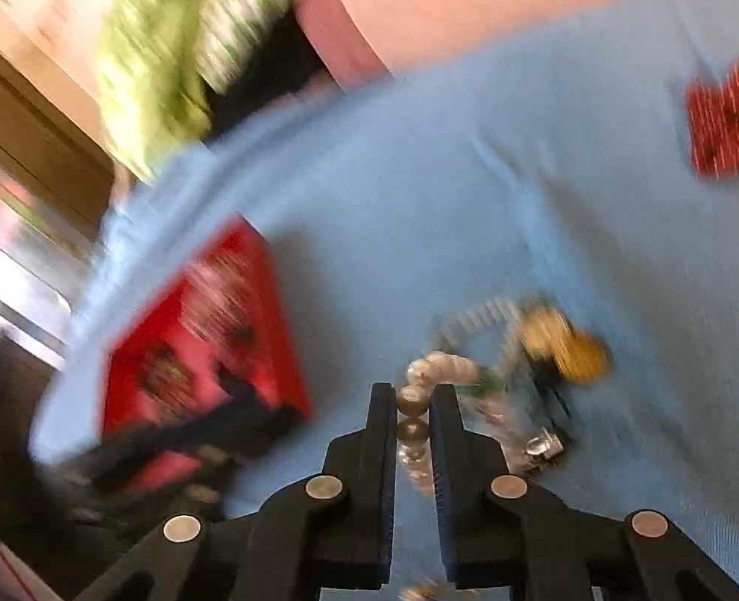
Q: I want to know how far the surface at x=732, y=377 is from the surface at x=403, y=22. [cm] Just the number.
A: 48.8
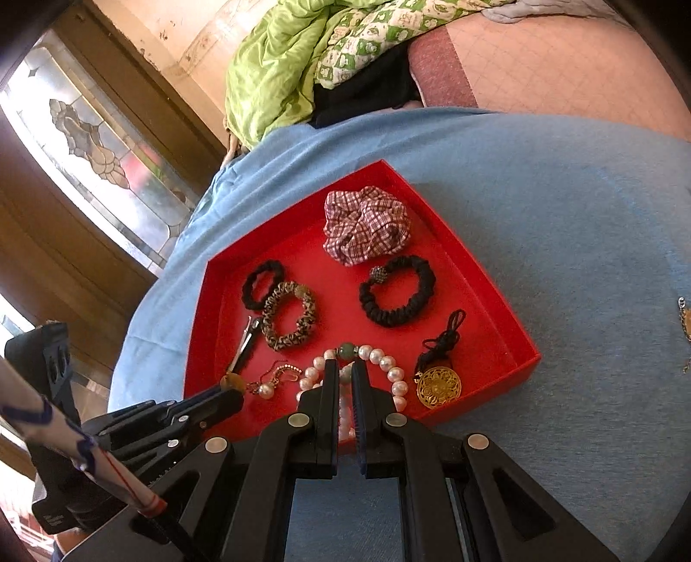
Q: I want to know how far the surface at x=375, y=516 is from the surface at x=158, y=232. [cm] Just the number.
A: 103.8
